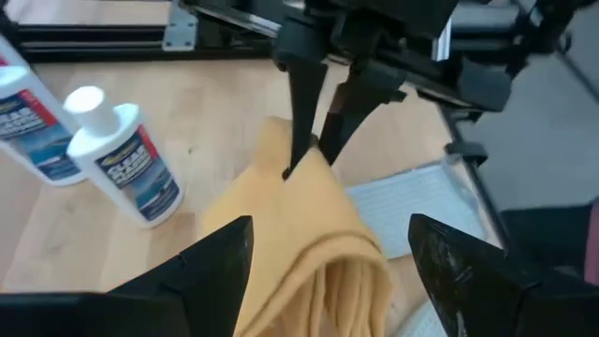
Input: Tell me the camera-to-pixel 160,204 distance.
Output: roughly 33.0cm
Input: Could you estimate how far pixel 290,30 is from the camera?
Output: roughly 14.9cm
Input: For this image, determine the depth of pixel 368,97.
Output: roughly 15.9cm
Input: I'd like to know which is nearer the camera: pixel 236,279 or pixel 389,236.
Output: pixel 236,279
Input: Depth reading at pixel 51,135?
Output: roughly 31.3cm
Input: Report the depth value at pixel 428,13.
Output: roughly 14.0cm
